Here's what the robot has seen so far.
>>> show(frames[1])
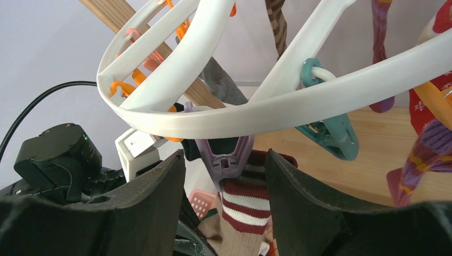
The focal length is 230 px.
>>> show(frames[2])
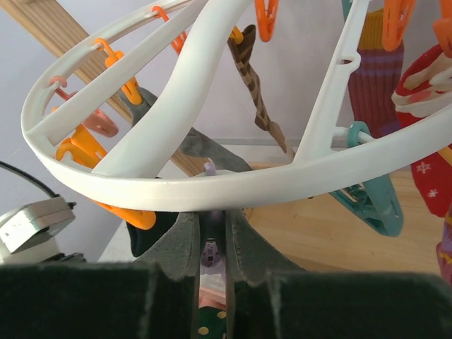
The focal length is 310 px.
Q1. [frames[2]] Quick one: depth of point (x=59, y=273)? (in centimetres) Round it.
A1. around 3 centimeters

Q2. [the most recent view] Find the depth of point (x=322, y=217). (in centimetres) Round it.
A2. around 61 centimeters

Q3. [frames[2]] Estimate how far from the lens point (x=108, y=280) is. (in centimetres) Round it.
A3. around 3 centimeters

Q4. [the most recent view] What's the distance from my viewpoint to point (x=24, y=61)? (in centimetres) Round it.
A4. around 72 centimeters

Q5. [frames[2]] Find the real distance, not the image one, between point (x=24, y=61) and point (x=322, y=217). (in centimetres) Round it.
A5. around 78 centimeters

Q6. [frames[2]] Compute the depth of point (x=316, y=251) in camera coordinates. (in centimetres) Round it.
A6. around 57 centimeters

